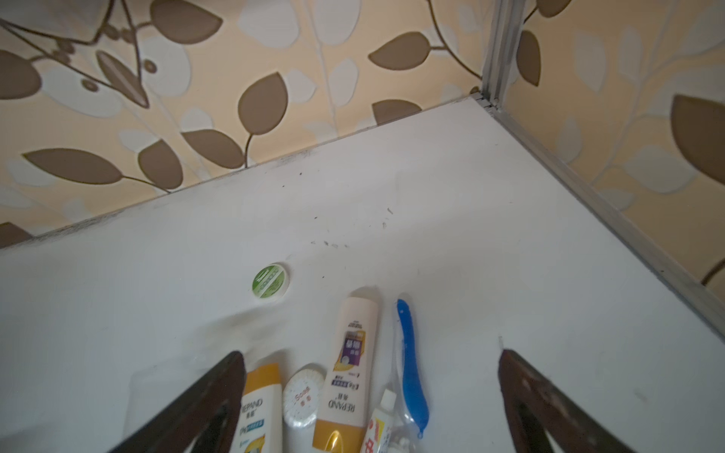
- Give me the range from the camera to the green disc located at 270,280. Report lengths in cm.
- 33.3 centimetres
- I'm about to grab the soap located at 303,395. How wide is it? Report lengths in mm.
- 36 millimetres
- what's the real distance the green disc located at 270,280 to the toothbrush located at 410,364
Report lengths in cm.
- 19.8 centimetres
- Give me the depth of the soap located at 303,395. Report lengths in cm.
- 25.0 centimetres
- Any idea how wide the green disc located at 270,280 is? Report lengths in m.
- 0.051 metres
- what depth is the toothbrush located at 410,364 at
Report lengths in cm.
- 24.7 centimetres
